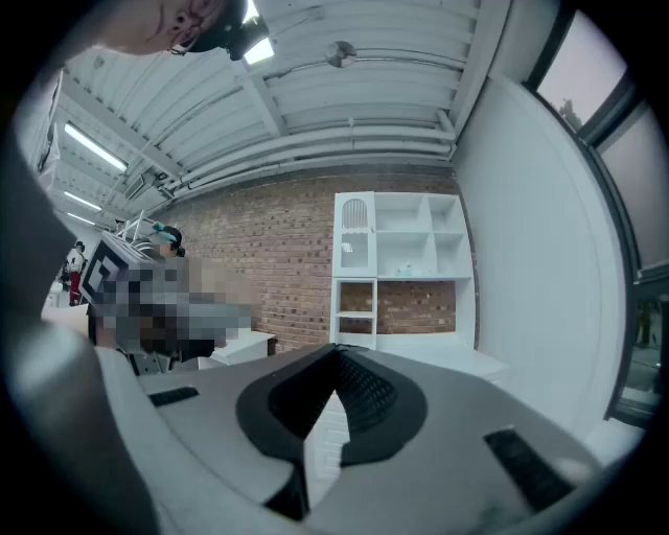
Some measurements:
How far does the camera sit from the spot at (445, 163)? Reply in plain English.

It's roughly 1.36 m from the lens.

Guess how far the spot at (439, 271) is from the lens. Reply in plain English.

It's about 1.15 m away.

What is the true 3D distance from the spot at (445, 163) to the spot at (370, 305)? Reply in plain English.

They're about 1.74 m apart.

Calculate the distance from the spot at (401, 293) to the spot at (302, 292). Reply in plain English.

Best guess: 0.85 m.

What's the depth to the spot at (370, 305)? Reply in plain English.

Around 1.26 m.

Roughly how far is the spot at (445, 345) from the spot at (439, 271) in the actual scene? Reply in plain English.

I get 0.58 m.

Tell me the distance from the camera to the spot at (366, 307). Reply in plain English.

Around 1.26 m.

